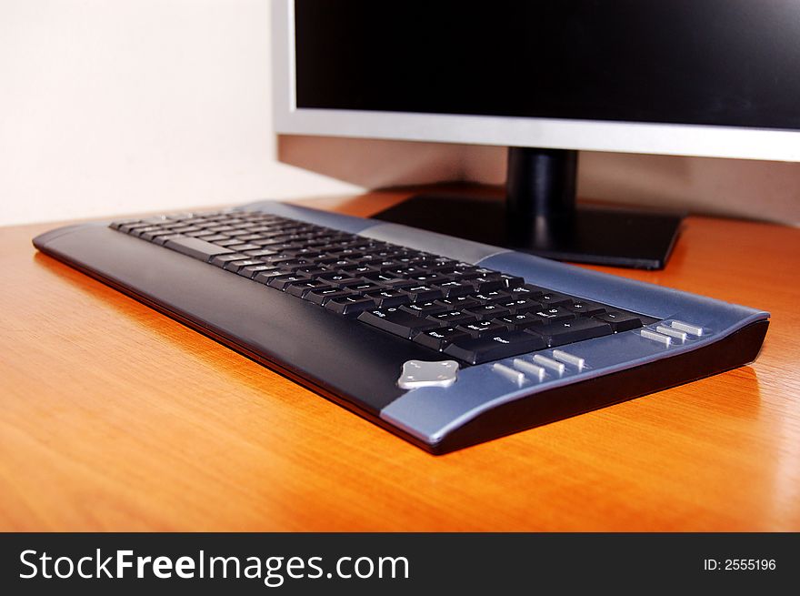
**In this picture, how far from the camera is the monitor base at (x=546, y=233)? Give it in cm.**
That's 102.2 centimeters.

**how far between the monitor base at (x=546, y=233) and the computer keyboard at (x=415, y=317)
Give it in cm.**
approx 35.7 centimeters

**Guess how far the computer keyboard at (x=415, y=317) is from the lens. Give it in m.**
Maybe 0.685 meters.

